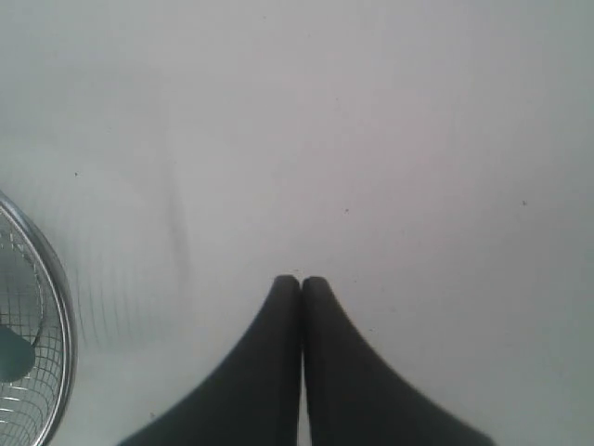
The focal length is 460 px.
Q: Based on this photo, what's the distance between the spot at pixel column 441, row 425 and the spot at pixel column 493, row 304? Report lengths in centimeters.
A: Approximately 23.9 cm.
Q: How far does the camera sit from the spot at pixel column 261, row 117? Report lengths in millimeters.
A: Its depth is about 271 mm.
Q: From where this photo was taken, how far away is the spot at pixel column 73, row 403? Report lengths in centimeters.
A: 28.2 cm from the camera.
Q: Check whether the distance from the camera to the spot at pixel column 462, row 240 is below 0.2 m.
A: nope
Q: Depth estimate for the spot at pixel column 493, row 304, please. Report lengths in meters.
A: Its depth is about 0.276 m.
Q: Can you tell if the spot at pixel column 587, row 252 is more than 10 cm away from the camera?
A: yep
